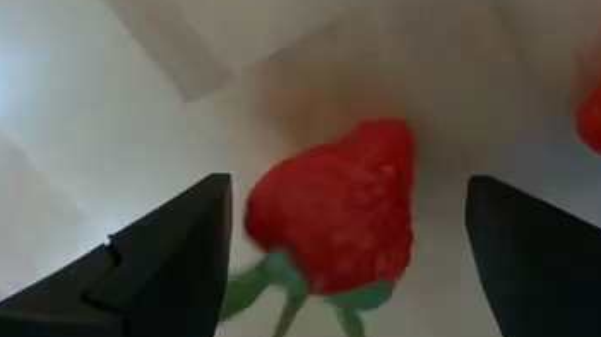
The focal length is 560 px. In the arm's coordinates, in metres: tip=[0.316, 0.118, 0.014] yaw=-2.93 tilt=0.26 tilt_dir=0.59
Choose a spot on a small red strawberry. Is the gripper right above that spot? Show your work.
Small red strawberry: at (327, 204)
Going straight down, the gripper lands at: (352, 197)
Offset right in the picture ≈ -0.002 m
Offset up in the picture ≈ 0.008 m
Picture right, in the arm's axes = (cos(yaw), sin(yaw)) = (cos(-2.93), sin(-2.93)) = (-0.978, -0.210)
Picture up, in the arm's axes = (-sin(yaw), cos(yaw)) = (0.210, -0.978)
Move = offset right × picture right + offset up × picture up = -0.002 × (-0.978, -0.210) + 0.008 × (0.210, -0.978) = (0.004, -0.007) m
New position = tip + move = (0.316, 0.118) + (0.004, -0.007) = (0.320, 0.111) m
Length of the move = √(0.004² + (-0.007)²) = 0.008 m
Lined up (within 0.02 m)? 0.008 < 0.02, so yes
